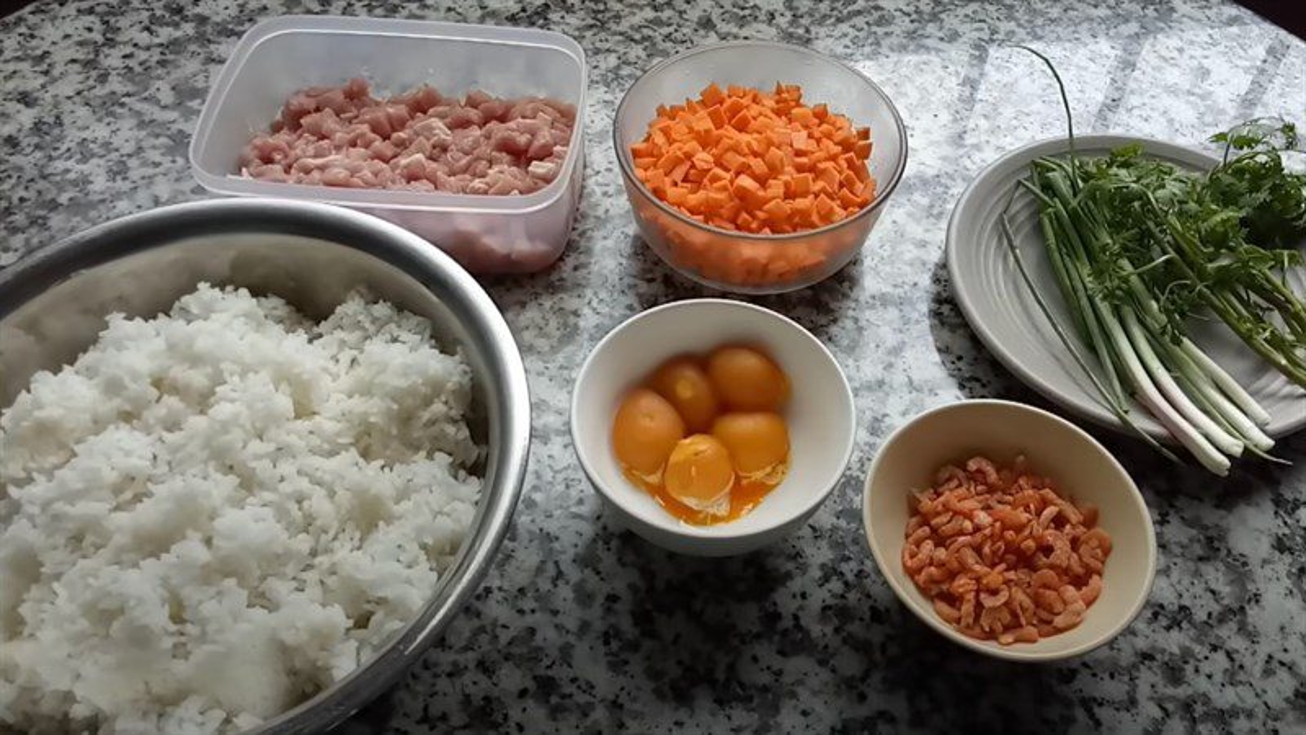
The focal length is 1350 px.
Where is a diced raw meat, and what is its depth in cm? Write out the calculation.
Pixel: (413, 141)
Edge pixels: (250, 141), (567, 141)
Apparent size = 567 - 250 = 317 px
Physical size ~ 16.4 cm
Depth = focal length * physical size / apparent size = 1350 * 16.4 / 317 = 69.8 cm
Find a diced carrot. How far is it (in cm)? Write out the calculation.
Pixel: (755, 175)
Edge pixels: (637, 165), (872, 185)
Apparent size = sqrt((872 - 637)**2 + (185 - 165)**2) = 236 px
Physical size ~ 11.9 cm
Depth = focal length * physical size / apparent size = 1350 * 11.9 / 236 = 68.1 cm
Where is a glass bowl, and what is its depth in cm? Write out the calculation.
Pixel: (743, 247)
Edge pixels: (639, 227), (887, 100)
Apparent size = sqrt((887 - 639)**2 + (227 - 100)**2) = 279 px
Physical size ~ 14.4 cm
Depth = focal length * physical size / apparent size = 1350 * 14.4 / 279 = 69.7 cm
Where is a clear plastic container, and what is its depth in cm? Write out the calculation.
Pixel: (400, 72)
Edge pixels: (217, 75), (583, 167)
Apparent size = sqrt((583 - 217)**2 + (167 - 75)**2) = 377 px
Physical size ~ 20.4 cm
Depth = focal length * physical size / apparent size = 1350 * 20.4 / 377 = 73.1 cm
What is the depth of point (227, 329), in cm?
59.0
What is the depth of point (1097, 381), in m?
0.641
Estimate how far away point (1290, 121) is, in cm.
79.2
